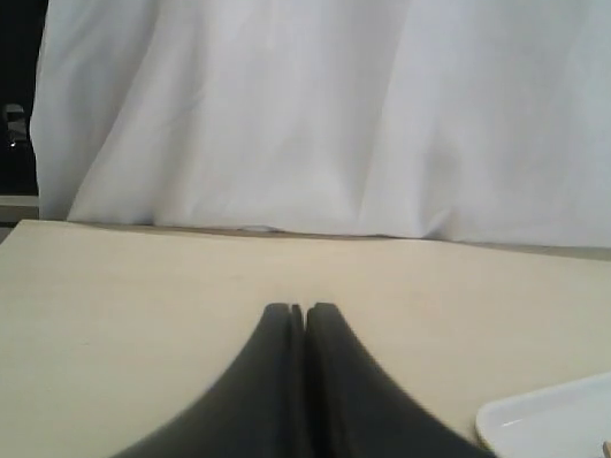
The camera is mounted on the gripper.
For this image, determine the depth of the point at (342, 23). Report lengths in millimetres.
604
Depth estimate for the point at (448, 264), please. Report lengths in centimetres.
67.3
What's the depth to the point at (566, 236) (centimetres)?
73.6
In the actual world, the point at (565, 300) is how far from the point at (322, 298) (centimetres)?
26.9
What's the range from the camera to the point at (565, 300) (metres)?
0.619
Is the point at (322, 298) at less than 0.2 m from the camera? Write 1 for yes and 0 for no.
0
